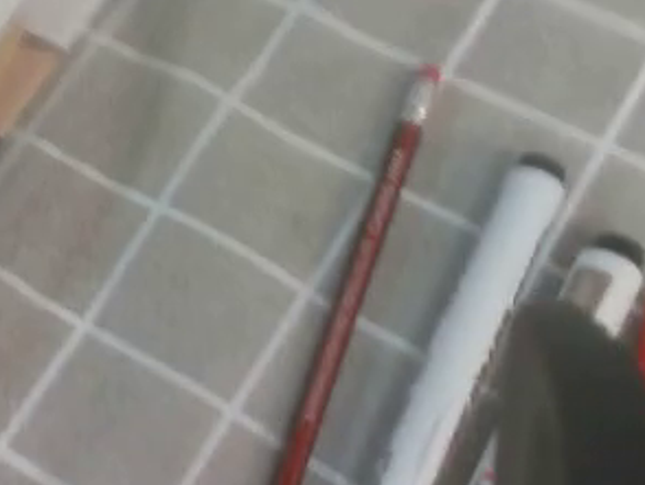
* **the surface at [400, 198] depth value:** 368 mm
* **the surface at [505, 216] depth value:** 352 mm
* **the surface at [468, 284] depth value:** 346 mm
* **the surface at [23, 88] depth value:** 380 mm
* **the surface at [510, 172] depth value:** 362 mm
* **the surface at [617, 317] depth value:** 341 mm
